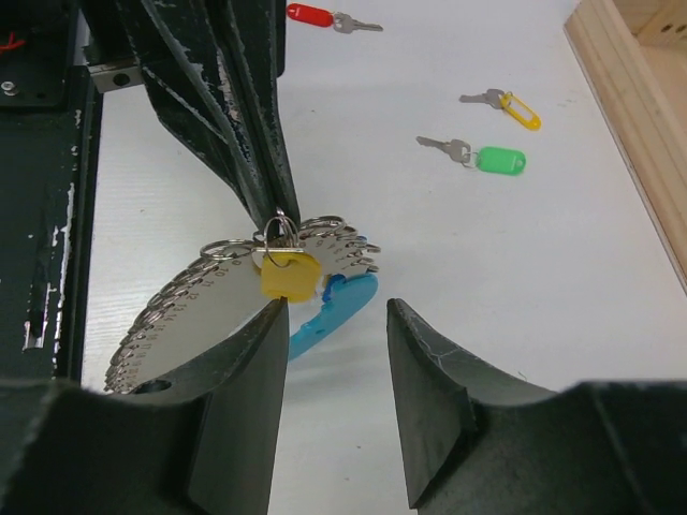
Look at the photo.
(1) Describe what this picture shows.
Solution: A black robot gripper is over a white surface with tagged keys, a wooden box at the edge, and a black mechanism near a ring-edged object with yellow and blue pieces.
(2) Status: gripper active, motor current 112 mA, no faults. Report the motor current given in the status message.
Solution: 112 mA
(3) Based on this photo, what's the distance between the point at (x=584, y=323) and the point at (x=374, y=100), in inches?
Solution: Approximately 10.6 in.
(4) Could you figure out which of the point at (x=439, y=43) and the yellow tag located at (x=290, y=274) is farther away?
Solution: The point at (x=439, y=43).
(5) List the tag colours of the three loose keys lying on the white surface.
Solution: Red, yellow and green
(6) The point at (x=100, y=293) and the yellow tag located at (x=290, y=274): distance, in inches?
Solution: Approximately 7.8 in.
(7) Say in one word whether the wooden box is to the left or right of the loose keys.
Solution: Right
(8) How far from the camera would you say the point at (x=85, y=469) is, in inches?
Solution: Approximately 1.4 in.
